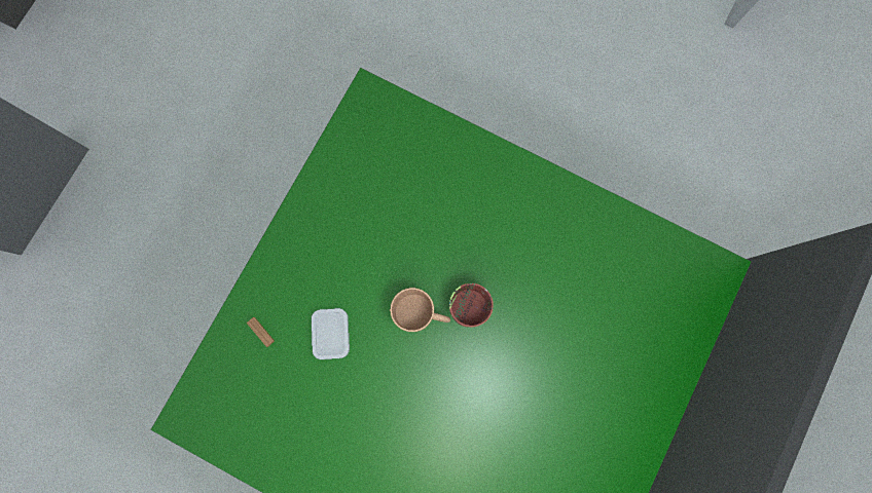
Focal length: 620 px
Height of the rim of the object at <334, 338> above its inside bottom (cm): 0.8
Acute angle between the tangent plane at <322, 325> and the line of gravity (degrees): 90
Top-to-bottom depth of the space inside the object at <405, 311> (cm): 8.3
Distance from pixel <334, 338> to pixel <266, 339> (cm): 13.3
